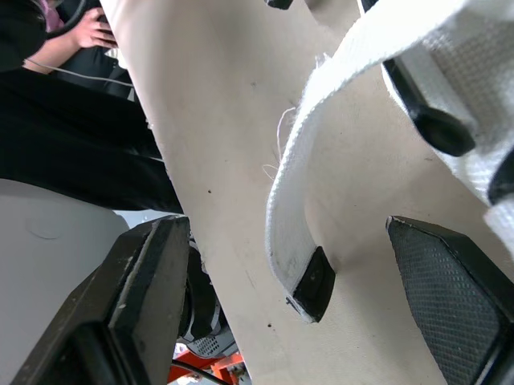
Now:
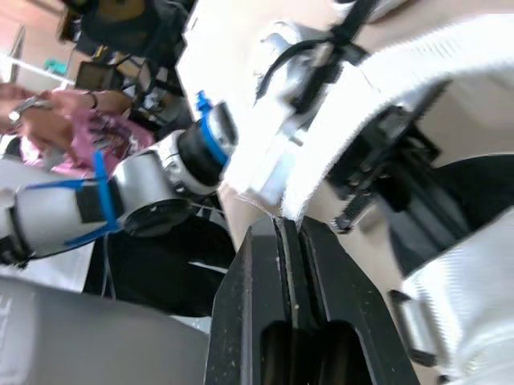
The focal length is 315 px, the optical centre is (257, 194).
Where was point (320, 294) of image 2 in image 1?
on the gripper
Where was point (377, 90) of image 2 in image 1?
moved
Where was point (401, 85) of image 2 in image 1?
moved
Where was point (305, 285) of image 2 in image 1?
on the gripper
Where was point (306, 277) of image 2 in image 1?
on the gripper
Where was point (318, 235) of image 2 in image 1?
on the gripper
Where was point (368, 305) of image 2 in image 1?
on the gripper
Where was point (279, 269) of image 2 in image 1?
on the gripper
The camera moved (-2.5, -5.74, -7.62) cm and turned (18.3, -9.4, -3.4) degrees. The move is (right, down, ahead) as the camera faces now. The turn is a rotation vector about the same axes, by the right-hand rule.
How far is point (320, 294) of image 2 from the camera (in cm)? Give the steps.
Same point in image 1: it moves with the camera, so can't triangulate
Depth ~ 6.2 cm
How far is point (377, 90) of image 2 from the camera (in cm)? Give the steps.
Same point in image 1: it moved, so can't triangulate
Depth ~ 6.5 cm
